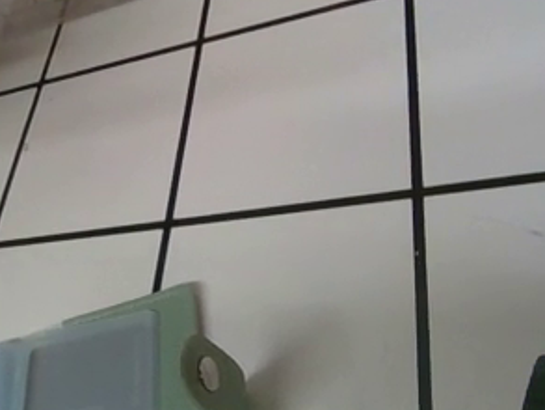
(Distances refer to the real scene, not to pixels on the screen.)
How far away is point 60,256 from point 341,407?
0.142 meters

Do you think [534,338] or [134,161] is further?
[134,161]

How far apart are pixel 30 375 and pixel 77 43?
0.190 meters

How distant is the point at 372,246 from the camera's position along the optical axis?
26.1 cm

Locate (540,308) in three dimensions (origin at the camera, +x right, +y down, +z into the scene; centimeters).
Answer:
(7.6, 2.9, 23.0)

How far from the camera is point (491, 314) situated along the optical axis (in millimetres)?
234

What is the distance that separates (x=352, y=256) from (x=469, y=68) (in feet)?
0.275

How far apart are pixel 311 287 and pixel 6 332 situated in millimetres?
136

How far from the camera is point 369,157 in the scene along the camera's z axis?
0.279 metres

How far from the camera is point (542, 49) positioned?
274 mm

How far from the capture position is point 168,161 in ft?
1.046

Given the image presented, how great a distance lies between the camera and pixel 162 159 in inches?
12.62

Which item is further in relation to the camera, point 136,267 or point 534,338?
point 136,267

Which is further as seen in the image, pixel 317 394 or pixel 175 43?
pixel 175 43

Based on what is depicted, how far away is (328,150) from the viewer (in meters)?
0.288

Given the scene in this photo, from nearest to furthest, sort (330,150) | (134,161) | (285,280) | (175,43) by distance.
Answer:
(285,280) → (330,150) → (134,161) → (175,43)

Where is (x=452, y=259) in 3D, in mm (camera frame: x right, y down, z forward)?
(56, 17, 247)

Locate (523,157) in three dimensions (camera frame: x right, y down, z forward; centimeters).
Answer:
(8.1, -1.6, 25.6)

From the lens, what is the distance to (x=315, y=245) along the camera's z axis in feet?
0.885

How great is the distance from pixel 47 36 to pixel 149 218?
0.542 ft

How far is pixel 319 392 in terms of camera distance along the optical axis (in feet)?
0.796

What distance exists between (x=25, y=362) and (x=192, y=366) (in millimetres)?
107

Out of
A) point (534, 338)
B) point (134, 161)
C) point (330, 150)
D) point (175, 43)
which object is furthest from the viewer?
point (175, 43)
